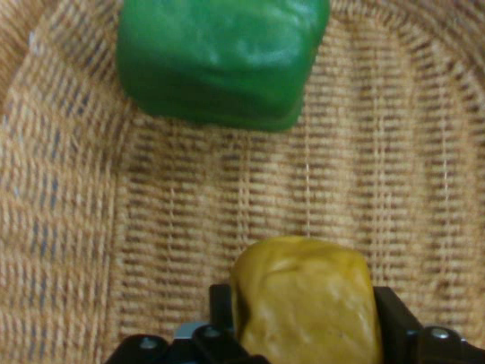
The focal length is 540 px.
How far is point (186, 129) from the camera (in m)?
0.25
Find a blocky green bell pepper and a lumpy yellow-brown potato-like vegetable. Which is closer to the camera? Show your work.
Blocky green bell pepper: at (219, 62), depth ≈ 19.0 cm
Lumpy yellow-brown potato-like vegetable: at (304, 300), depth ≈ 15.8 cm
Depths: 15.8 < 19.0
Closer: lumpy yellow-brown potato-like vegetable
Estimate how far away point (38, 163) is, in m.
0.23
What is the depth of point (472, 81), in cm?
23.1
